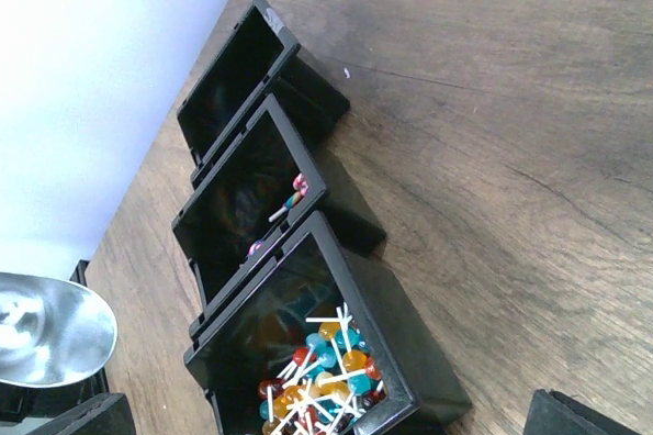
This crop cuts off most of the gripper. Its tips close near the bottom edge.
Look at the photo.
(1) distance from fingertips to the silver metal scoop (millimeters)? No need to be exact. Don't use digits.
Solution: two hundred nineteen millimetres
